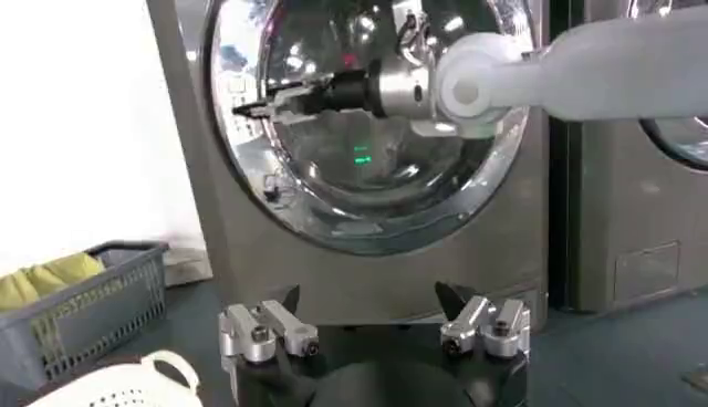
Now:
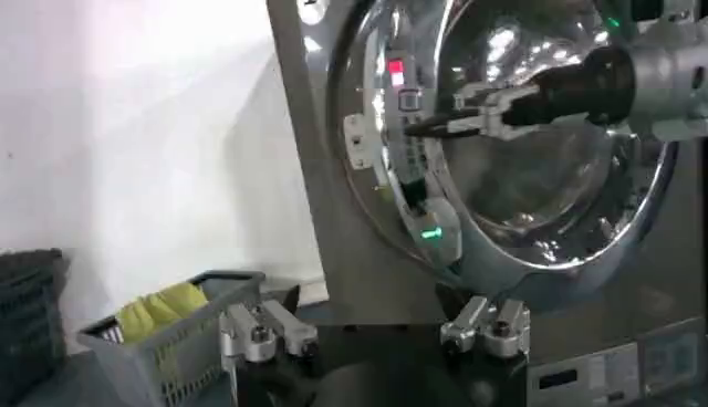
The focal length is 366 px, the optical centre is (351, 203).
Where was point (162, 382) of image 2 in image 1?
[42, 354]
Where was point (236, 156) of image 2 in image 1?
[139, 120]
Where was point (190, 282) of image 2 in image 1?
[86, 253]
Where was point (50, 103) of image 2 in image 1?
out of view
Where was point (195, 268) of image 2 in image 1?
[93, 237]
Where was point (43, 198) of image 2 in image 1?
out of view
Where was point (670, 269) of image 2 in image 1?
[519, 237]
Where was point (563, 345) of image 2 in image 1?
[428, 304]
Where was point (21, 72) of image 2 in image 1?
out of view
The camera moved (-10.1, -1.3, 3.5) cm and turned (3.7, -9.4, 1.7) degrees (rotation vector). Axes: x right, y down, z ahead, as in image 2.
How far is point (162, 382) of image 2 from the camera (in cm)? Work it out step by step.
Same point in image 1: (42, 354)
Lens distortion: small
Corrected for the turn = (42, 354) rotated by (-3.7, 9.4, -1.7) degrees = (131, 371)
Parallax in x = 131 - 162 = -31 px
Pixels from centre = 131 - 351 = -220 px
Depth = (focal length * move right - pixels from centre * move ahead) / parallax = (366 * (-10.1) - (-220) * 3.5) / (-31) = (-3696.6 - (-770)) / (-31) = -2926.6 / (-31) = 94.4 cm
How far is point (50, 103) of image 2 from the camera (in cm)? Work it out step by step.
Same point in image 1: out of view, so can't triangulate
Depth ≈ 125.0 cm
